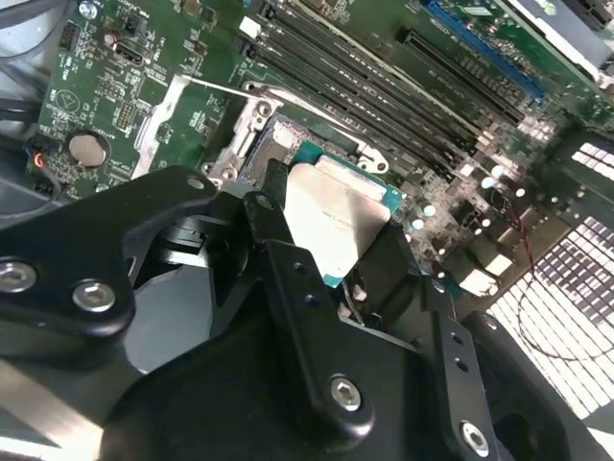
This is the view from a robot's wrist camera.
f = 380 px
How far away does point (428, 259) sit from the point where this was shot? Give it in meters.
roughly 0.291 meters
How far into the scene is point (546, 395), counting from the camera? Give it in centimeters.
roughly 9.2 centimeters
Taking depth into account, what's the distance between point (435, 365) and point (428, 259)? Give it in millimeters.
roughly 219 millimeters
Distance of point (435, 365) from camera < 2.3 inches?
no
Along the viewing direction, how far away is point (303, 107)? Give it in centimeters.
roughly 22.2 centimeters
